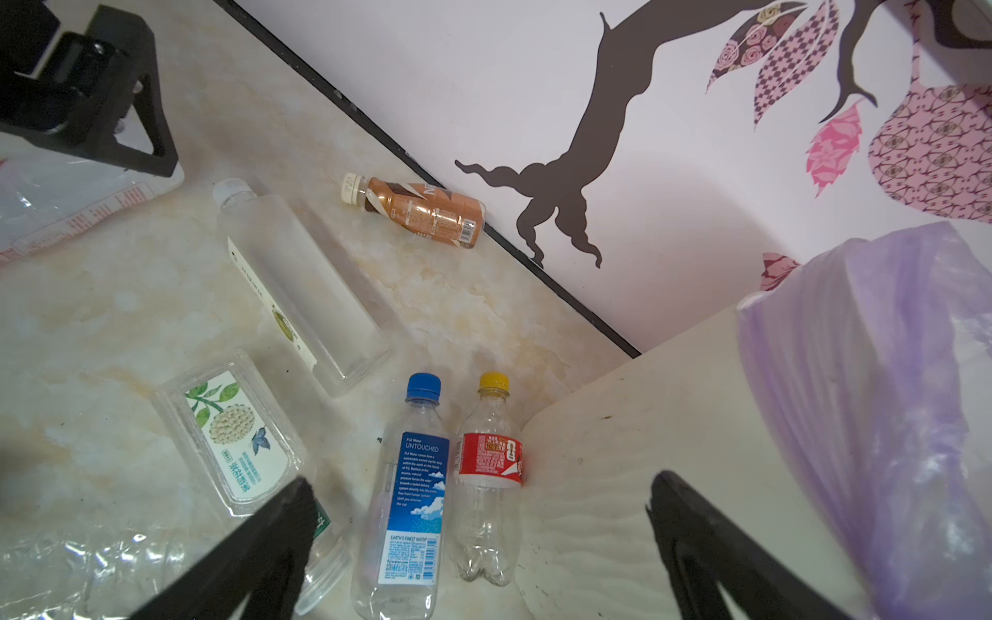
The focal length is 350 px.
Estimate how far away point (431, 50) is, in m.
0.424
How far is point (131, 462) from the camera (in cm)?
23.7
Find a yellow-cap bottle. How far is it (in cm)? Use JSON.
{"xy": [489, 471], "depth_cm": 28.7}
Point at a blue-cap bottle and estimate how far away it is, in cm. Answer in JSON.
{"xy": [408, 499], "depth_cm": 25.5}
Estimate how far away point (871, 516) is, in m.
0.113
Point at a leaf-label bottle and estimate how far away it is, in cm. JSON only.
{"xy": [300, 284], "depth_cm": 29.4}
